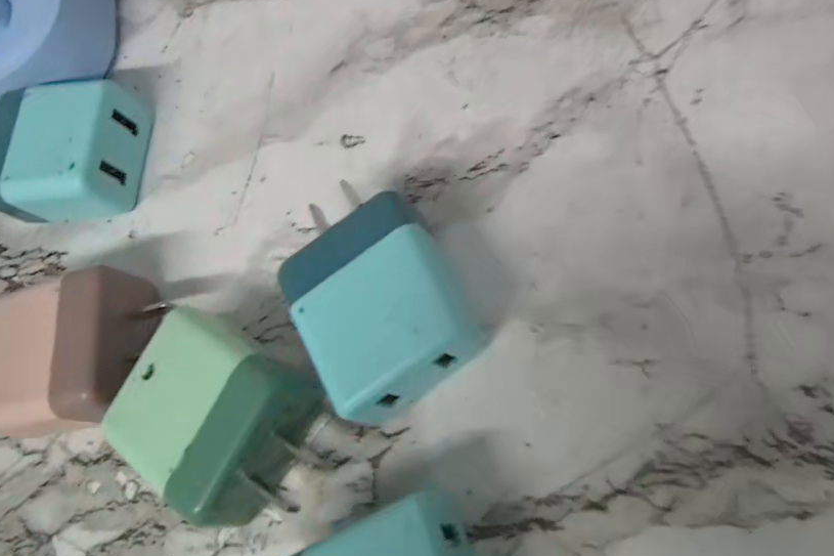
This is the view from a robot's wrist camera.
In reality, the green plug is 0.050 meters wide.
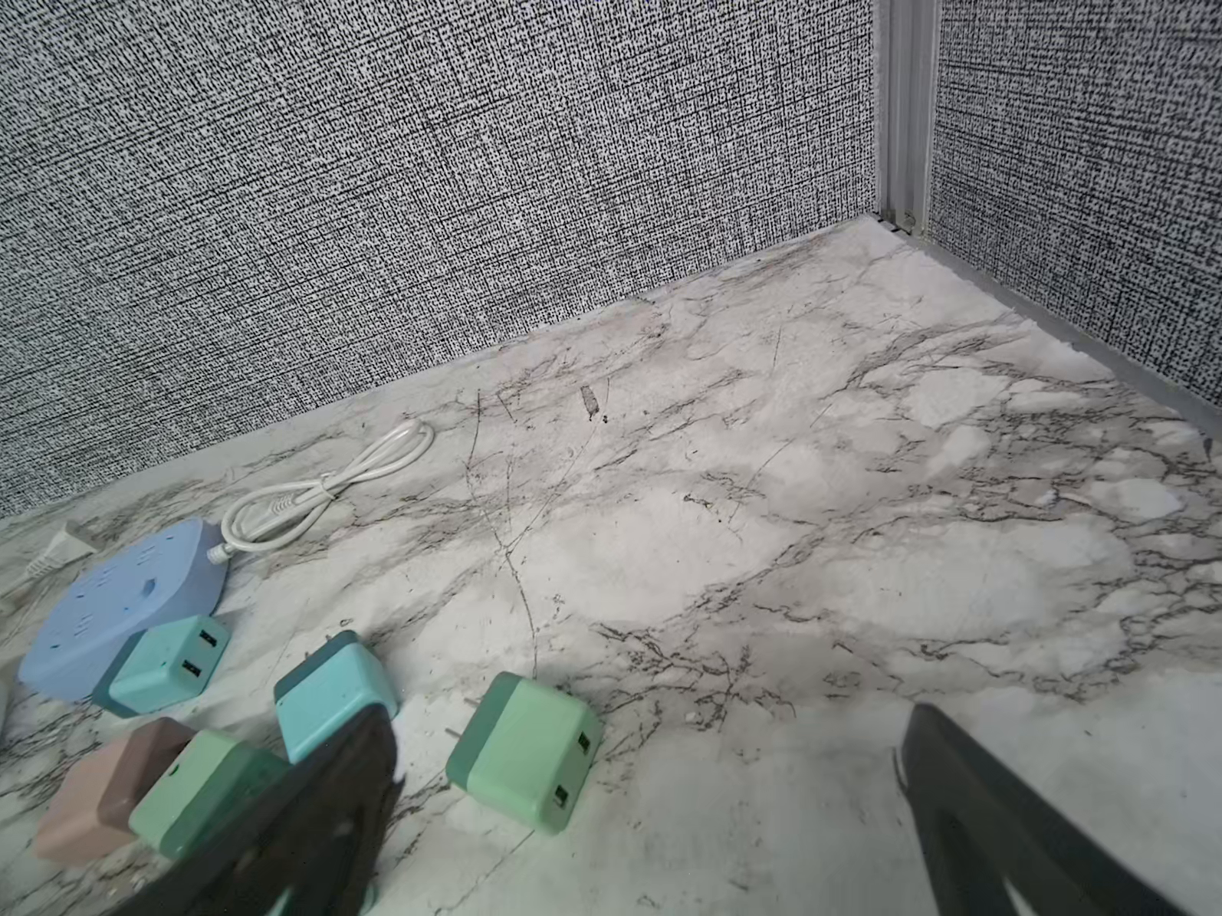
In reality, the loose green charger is 0.051 meters wide.
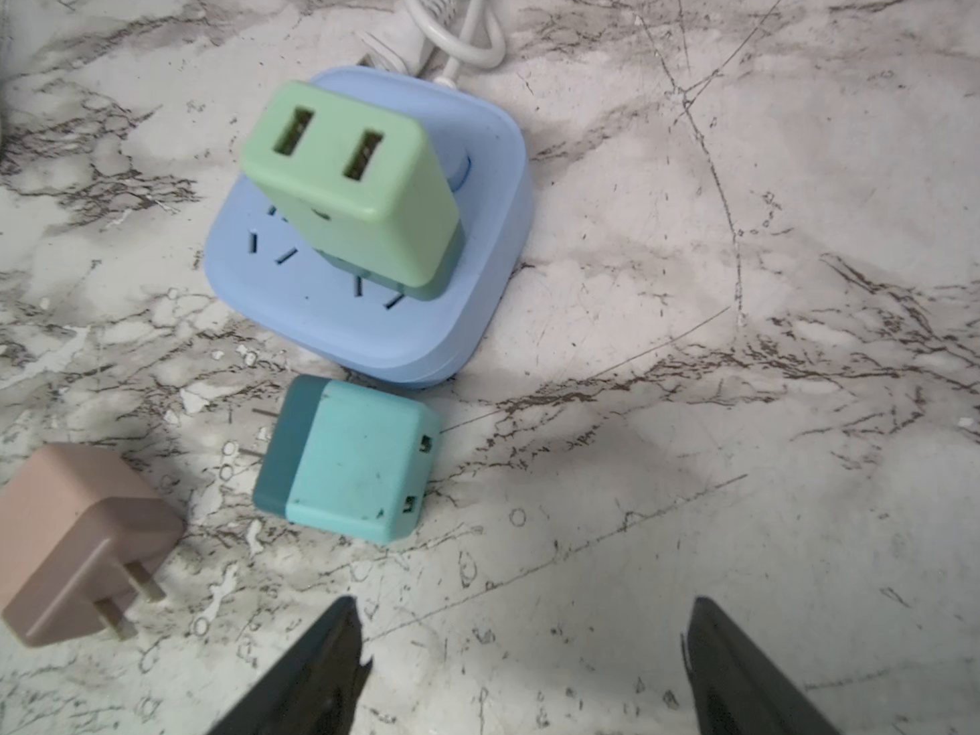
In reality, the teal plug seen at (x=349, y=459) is 0.049 meters wide.
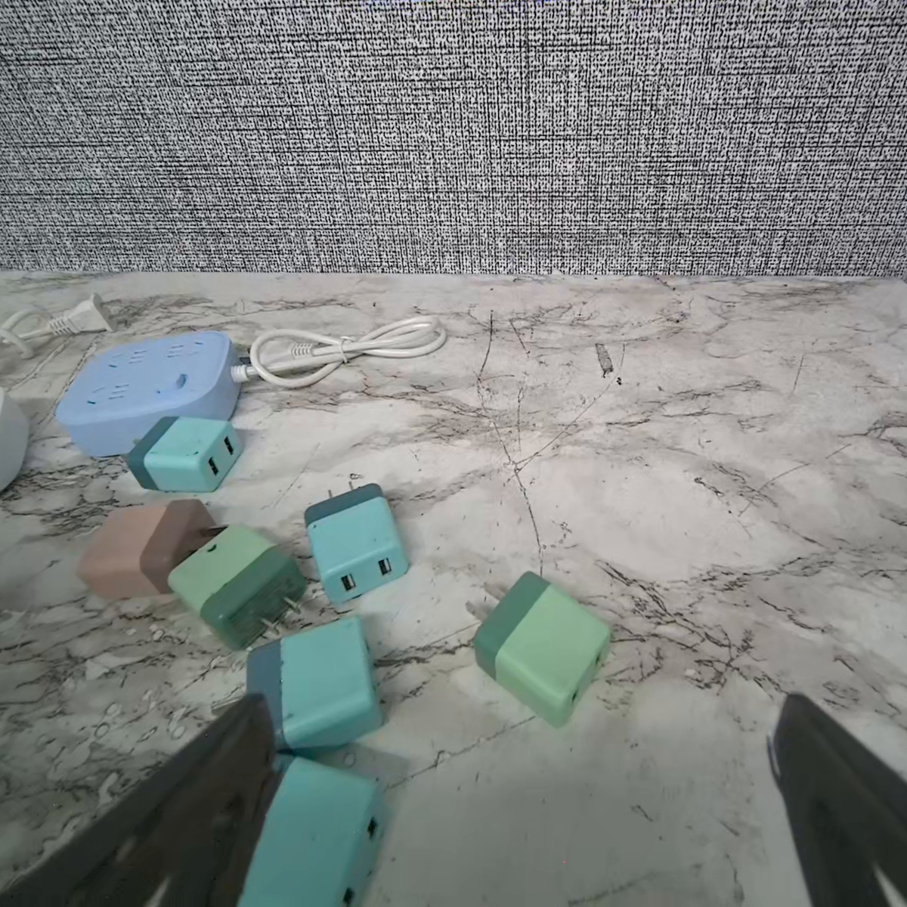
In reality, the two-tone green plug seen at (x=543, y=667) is 0.048 meters wide.
